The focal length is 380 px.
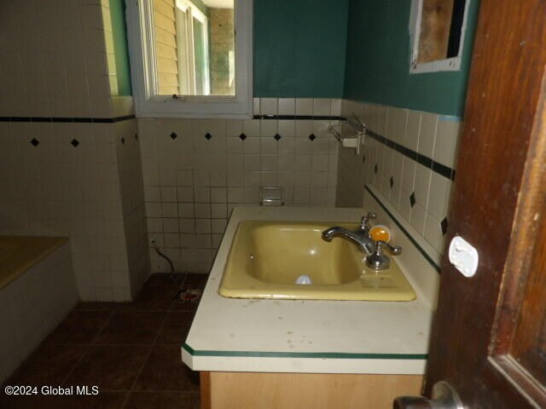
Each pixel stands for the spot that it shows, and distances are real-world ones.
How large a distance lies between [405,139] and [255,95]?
156 cm

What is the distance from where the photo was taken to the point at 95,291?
2.44 meters

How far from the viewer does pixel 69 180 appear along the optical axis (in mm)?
2246

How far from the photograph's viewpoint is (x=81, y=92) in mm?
2107

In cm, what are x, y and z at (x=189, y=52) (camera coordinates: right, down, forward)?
(-58, -105, 261)

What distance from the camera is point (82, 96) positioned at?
2111 mm

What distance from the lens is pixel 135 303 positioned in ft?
7.99

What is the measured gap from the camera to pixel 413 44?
3.57 ft

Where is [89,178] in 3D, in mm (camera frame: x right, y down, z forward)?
(-1092, -155, 2236)

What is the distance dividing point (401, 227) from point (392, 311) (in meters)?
0.32

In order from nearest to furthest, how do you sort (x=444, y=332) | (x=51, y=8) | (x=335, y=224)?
(x=444, y=332) → (x=335, y=224) → (x=51, y=8)

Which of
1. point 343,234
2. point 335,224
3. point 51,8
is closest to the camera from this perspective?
point 343,234

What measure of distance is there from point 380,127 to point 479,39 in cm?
102

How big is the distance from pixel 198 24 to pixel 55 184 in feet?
4.56

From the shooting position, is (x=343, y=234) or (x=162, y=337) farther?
(x=162, y=337)

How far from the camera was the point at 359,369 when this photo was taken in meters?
0.75

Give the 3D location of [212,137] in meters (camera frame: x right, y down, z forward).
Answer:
(-0.42, -0.46, 2.56)

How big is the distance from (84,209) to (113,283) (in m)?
0.51

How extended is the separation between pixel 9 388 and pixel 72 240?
2.91 ft

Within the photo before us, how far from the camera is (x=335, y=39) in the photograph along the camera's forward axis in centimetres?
239

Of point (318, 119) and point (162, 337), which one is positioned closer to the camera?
point (162, 337)

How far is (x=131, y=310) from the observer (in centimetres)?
236

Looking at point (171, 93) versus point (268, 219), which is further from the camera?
point (171, 93)
